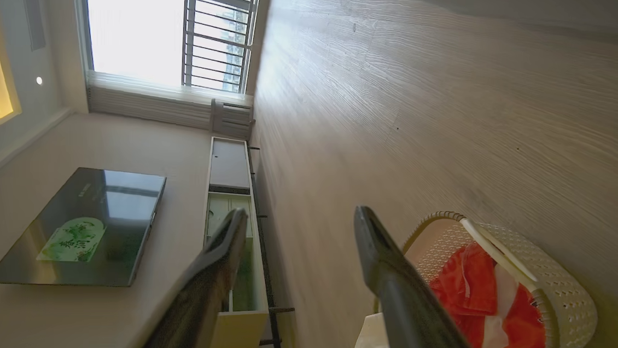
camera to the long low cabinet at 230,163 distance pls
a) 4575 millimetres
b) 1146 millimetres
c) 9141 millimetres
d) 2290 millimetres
d

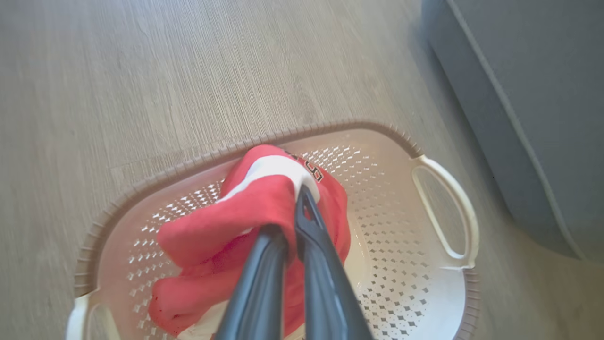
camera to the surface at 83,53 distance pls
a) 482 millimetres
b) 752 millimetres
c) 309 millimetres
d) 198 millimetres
c

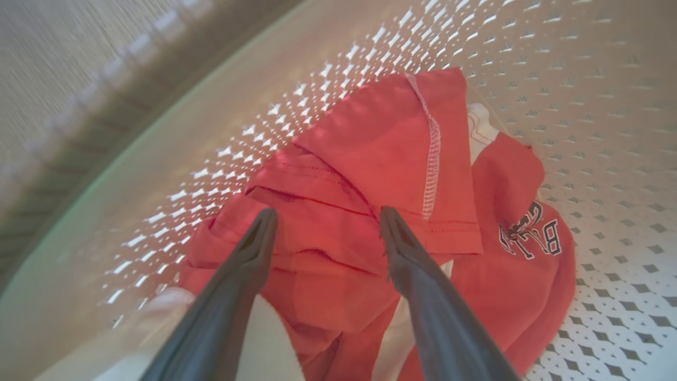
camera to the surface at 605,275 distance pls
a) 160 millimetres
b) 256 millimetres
a

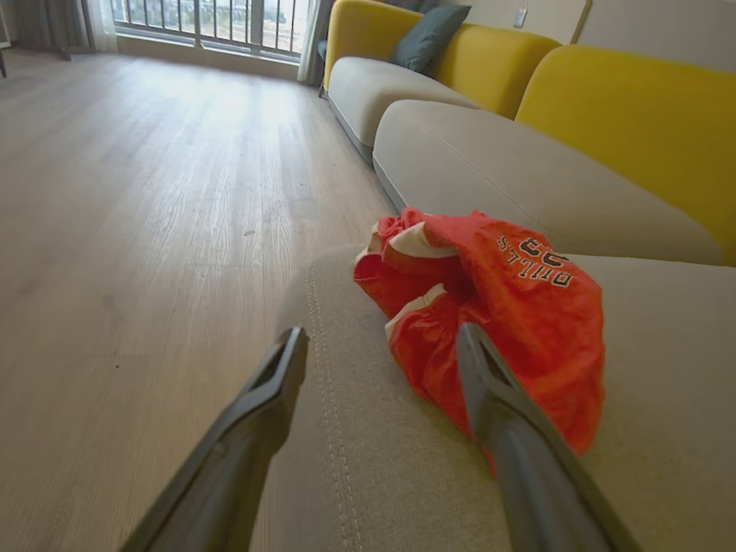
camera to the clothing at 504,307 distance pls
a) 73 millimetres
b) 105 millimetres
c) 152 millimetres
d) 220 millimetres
d

